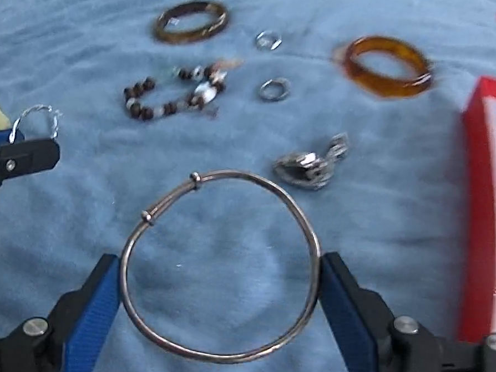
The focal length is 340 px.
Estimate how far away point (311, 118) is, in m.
0.220
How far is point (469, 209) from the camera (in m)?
0.158
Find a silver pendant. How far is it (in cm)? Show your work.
Location: (309, 171)
Endpoints: (310, 152), (323, 187)
Apparent size = √((323 − 310)² + (187 − 152)²) = 37 px
True size ≈ 2.2 cm
Depth = focal length × true size ÷ apparent size = 340 × 2.2 ÷ 37 = 20.2 cm
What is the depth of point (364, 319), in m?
0.075
